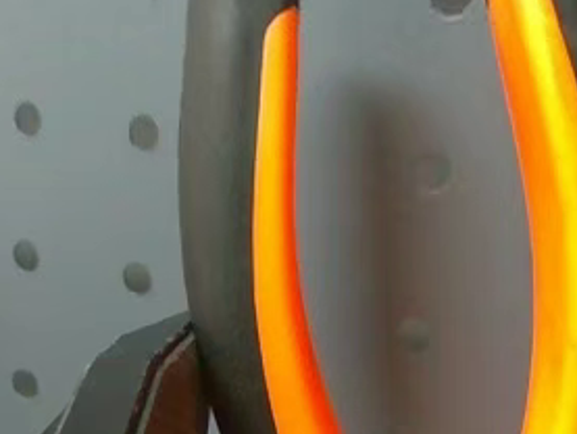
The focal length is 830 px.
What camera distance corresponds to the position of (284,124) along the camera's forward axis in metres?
0.089

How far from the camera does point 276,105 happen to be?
0.088 meters

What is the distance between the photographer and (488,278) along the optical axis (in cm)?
11.4

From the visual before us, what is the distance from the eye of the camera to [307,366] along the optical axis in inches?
3.48

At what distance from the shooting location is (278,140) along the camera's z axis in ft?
0.289

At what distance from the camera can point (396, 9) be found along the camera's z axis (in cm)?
11.7

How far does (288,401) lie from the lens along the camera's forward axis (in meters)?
0.087

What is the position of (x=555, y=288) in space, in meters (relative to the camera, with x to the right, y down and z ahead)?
(0.029, 0.008, 0.087)

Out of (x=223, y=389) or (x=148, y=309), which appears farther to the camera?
(x=148, y=309)

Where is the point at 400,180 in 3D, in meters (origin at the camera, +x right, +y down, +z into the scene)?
(0.017, -0.005, 0.119)

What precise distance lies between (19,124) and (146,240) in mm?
33

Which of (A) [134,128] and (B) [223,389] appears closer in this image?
(B) [223,389]

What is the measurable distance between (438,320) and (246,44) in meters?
0.051

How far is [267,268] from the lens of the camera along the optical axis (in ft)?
0.285

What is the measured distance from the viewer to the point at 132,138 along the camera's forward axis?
136mm

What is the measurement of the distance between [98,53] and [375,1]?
1.88 inches

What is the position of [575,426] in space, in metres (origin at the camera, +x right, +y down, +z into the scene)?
(0.031, 0.023, 0.085)

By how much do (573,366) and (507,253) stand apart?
29mm

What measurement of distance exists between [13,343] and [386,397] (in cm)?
7.3
